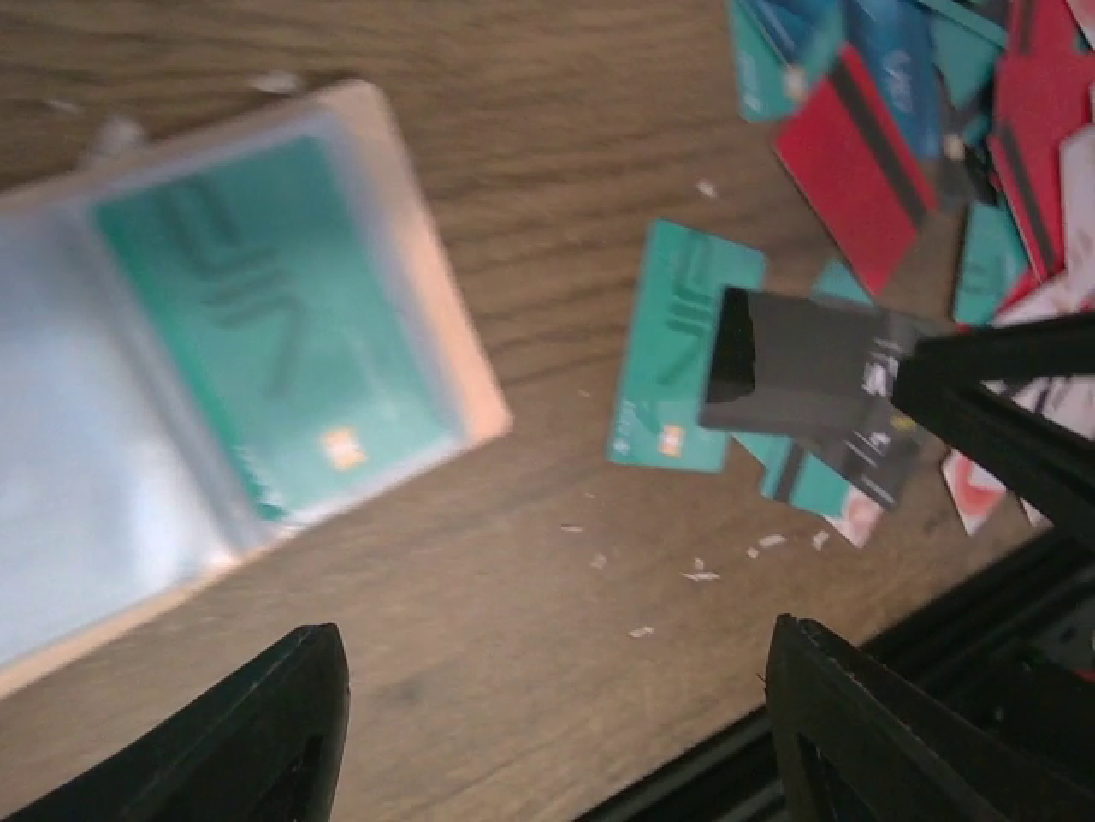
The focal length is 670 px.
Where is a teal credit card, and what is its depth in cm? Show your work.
Location: (690, 266)
Edges: (665, 466), (709, 234)
Size in pixels = sqrt((709 - 665)^2 + (466 - 234)^2) = 236 px
Real size ≈ 8.6 cm
Distance = focal length * real size / size in pixels = 670 * 8.6 / 236 = 24.4 cm
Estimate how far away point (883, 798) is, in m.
0.06
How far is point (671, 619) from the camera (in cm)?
26.7
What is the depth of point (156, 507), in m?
0.17
